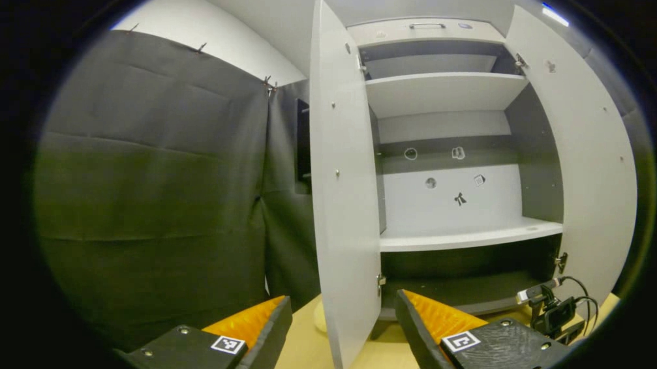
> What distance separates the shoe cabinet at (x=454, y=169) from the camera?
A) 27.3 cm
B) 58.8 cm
B
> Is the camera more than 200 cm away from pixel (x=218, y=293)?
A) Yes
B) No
B
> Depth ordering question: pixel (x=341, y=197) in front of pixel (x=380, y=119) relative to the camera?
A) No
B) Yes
B
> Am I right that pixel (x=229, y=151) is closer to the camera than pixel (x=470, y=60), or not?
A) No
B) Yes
A
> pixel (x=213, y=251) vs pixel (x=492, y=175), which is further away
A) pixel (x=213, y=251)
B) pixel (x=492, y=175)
A
